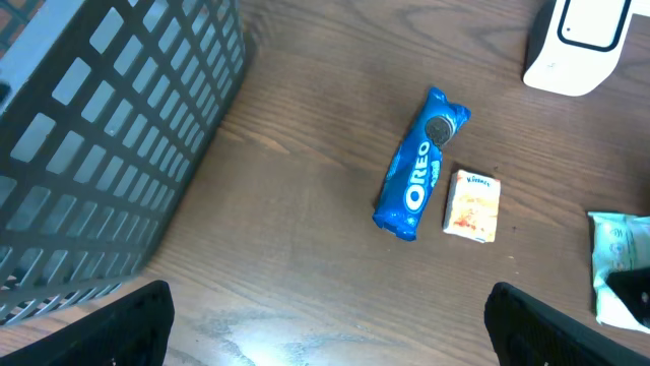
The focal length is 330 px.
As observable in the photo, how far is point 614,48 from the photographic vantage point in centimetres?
39.0

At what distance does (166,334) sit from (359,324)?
305 mm

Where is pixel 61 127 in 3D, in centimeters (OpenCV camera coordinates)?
(-15.0, -3.2, 18.4)

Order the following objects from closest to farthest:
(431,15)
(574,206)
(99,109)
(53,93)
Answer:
(53,93), (99,109), (574,206), (431,15)

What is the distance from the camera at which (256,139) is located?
43.0 cm

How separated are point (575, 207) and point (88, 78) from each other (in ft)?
1.651

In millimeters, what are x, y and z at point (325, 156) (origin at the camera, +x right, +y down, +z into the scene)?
(-3, -36, 424)

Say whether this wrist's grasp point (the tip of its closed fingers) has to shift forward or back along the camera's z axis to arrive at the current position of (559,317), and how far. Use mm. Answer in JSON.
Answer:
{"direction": "back", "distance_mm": 24}

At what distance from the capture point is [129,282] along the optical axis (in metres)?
0.378

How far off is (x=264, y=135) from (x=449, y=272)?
0.931 ft

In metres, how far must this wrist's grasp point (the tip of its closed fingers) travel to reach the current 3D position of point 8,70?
0.182

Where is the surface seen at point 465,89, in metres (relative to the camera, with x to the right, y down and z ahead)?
(0.189, -0.129, 0.449)

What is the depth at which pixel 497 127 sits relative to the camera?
17.10 inches

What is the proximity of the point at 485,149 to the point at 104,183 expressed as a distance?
0.416 metres

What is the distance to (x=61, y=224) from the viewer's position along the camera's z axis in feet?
0.702

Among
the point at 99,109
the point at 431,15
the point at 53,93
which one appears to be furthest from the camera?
the point at 431,15

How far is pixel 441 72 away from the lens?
45.6cm

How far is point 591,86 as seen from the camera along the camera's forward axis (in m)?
0.418

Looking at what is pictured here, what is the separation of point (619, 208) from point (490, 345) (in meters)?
0.237

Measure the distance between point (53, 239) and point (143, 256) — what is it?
0.516ft

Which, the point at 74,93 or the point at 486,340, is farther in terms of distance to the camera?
the point at 486,340

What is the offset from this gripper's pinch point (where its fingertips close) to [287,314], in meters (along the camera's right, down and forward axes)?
(-0.044, 0.114, 0.277)

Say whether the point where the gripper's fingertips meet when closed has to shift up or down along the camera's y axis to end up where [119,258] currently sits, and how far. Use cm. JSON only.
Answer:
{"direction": "down", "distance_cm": 3.6}

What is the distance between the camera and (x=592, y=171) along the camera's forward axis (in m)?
0.418

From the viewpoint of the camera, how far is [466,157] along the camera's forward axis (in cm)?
42.3

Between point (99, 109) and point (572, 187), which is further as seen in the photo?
point (572, 187)

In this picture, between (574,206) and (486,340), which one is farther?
(574,206)
